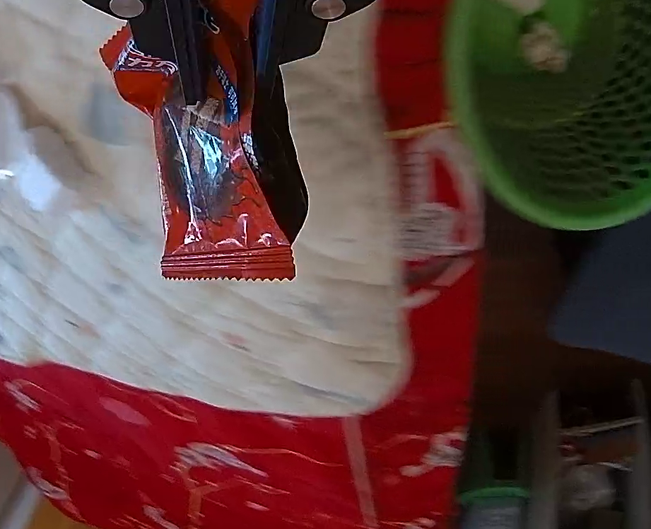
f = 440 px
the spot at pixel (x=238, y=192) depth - 11.5 centimetres
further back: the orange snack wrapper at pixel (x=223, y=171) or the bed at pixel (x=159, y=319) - the bed
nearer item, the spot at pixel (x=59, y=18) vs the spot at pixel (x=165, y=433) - the spot at pixel (x=59, y=18)
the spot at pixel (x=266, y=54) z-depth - 8.5 centimetres
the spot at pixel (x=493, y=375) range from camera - 127.2 centimetres
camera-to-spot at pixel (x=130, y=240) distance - 30.0 centimetres
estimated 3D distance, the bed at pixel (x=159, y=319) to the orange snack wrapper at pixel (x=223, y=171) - 29.9 centimetres
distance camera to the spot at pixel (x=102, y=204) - 27.7 centimetres
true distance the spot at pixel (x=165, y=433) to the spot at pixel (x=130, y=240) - 50.5 centimetres
